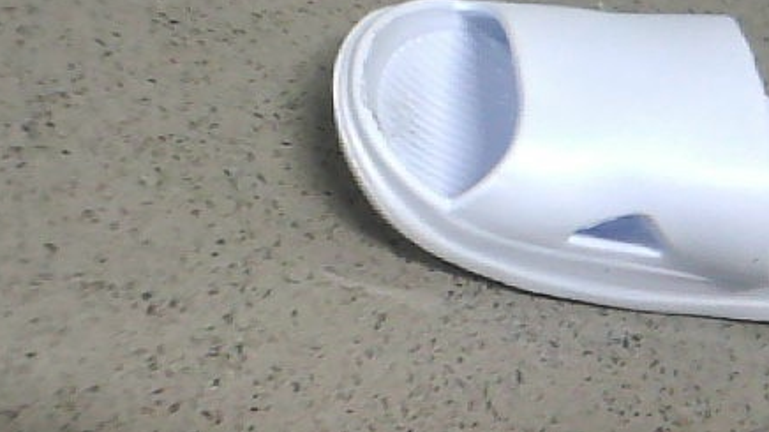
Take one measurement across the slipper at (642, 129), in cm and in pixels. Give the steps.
Real size ≈ 9.2 cm
Edge pixels: (624, 306), (655, 16)
Size in pixels = √((655 - 624)² + (306 - 16)²) = 292 px
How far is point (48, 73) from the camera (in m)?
0.239
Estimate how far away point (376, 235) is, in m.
0.257
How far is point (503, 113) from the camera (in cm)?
25.1
